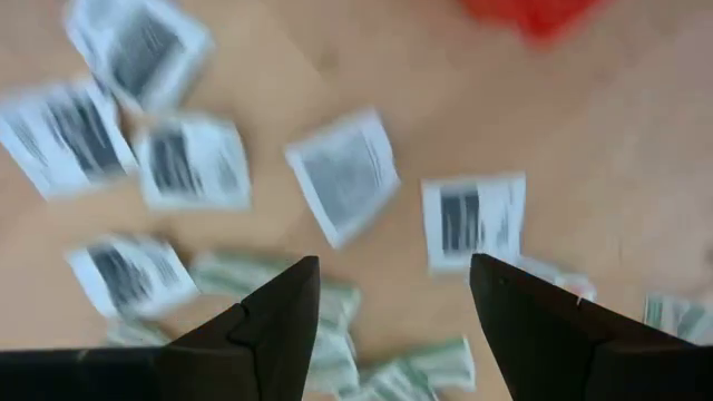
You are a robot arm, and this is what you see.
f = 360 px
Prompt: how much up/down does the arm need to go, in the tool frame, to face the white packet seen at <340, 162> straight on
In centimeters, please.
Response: 1.3 cm up in the wrist view.

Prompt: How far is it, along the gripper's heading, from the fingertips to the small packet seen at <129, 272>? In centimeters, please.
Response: The small packet seen at <129, 272> is 7.0 cm ahead.

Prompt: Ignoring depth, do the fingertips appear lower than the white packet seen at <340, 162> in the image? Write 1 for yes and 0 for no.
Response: 1.

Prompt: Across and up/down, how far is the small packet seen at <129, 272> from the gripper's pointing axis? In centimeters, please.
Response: The alignment correction needed for the small packet seen at <129, 272> in gripper coordinates is 13.3 cm to the left and 4.4 cm down.

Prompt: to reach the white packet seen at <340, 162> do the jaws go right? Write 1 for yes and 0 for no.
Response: 0

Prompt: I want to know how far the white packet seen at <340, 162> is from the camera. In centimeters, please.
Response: Approximately 18.0 cm.

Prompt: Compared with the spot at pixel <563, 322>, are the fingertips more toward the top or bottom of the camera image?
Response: The fingertips are nearer the top of the camera image than the spot at pixel <563, 322>.

